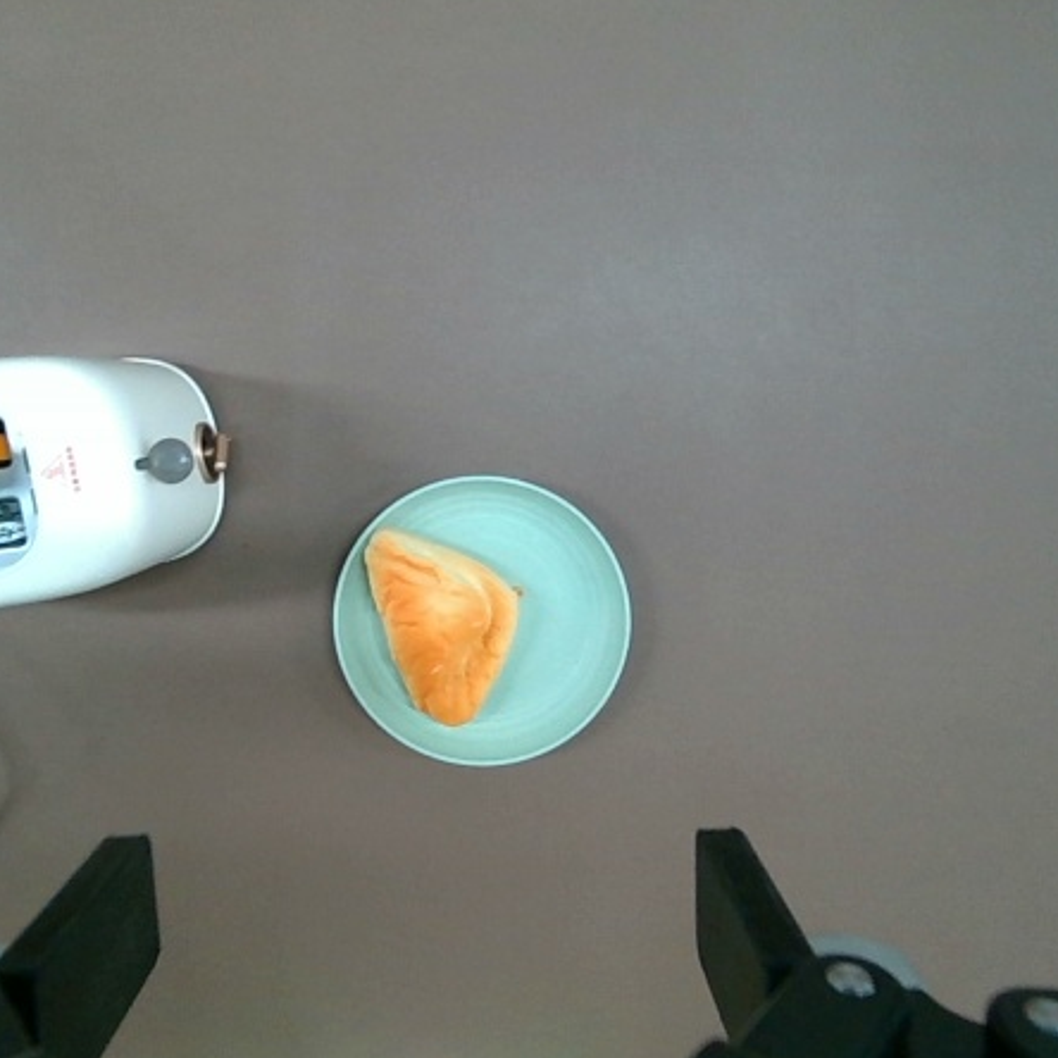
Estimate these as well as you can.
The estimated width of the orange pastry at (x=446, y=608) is 9.7 centimeters.
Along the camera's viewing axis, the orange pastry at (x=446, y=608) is 58.8 centimeters out.
